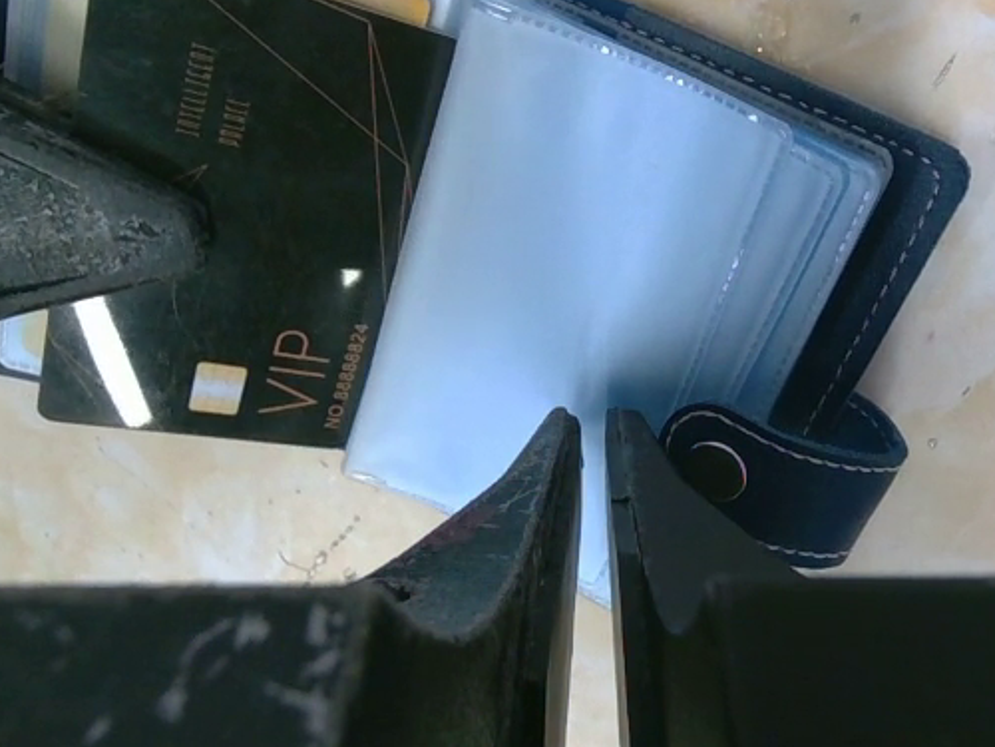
How far does the arm still need to advance before the fingertips are even with the black card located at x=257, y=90 in inches?
1.2 inches
How far are the gripper fingertips from the card holder located at x=814, y=451 in inches?
1.6 inches
sideways move needed to align with the black card in inches?
left: 2.1 inches
